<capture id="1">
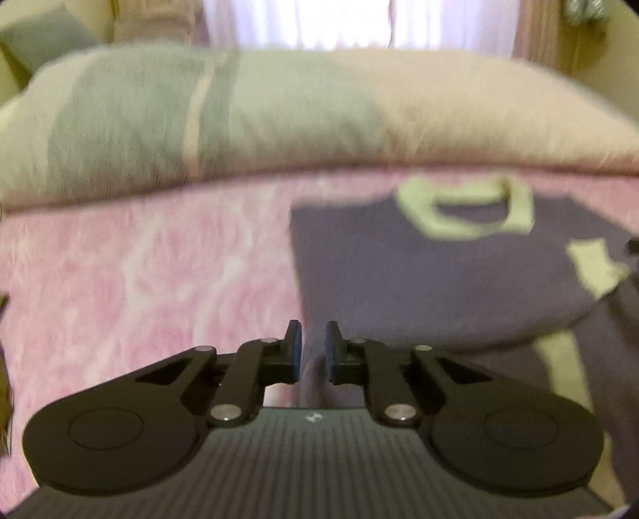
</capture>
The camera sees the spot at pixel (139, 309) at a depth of 25 cm.
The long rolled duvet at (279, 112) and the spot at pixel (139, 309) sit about 29 cm from each other.
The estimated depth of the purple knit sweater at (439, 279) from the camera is 25 cm.
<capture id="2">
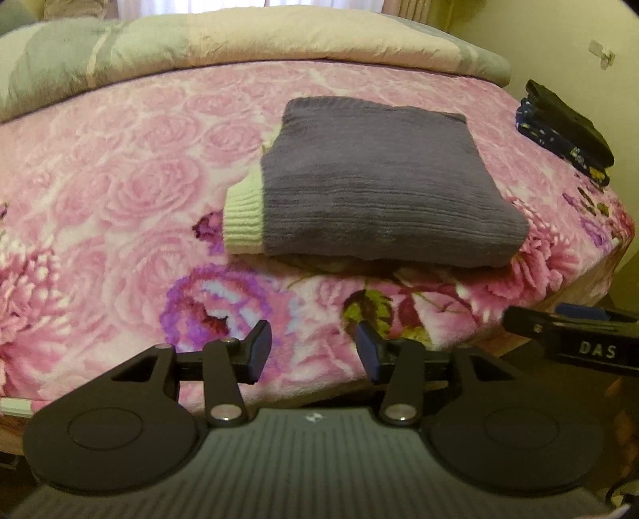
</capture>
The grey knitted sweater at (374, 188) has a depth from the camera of 22 cm.
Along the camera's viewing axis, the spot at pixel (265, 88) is 53 cm out.
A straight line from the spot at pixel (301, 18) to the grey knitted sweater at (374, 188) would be 81 cm long.
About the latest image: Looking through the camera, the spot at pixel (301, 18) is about 69 cm away.
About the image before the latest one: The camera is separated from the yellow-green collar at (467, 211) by 32 cm.
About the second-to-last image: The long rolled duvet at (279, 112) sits 36 cm from the camera.
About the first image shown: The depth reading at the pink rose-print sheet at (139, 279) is 28 cm.
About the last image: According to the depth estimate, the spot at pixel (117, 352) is 18 cm from the camera.
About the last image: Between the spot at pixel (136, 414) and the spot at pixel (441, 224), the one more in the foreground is the spot at pixel (136, 414).
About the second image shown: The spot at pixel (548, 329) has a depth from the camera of 12 cm.
